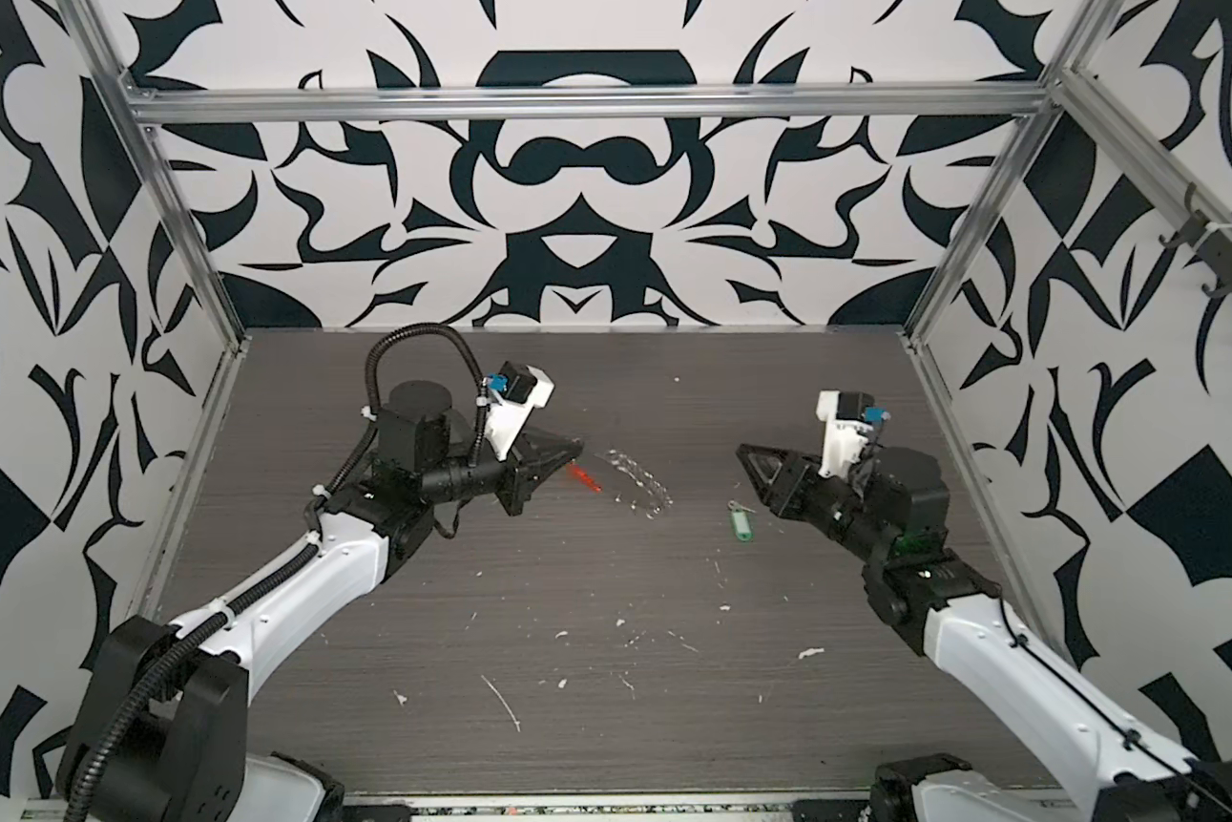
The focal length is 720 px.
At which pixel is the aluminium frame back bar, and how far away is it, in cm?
(136, 104), 94.6 cm
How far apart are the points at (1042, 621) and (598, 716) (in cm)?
61.7
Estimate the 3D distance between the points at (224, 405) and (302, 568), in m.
0.752
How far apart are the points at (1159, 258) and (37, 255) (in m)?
1.247
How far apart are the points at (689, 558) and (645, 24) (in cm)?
68.8
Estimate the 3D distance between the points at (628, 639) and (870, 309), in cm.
74.6
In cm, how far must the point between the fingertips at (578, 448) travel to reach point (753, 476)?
19.3
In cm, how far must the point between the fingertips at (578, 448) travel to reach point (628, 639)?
27.6
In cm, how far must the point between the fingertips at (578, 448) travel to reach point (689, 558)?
29.1
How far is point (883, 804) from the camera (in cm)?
67.6
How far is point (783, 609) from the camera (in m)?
0.935
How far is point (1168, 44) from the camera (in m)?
0.796
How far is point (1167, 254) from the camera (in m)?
0.790
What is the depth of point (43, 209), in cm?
81.7
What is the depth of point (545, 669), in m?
0.875
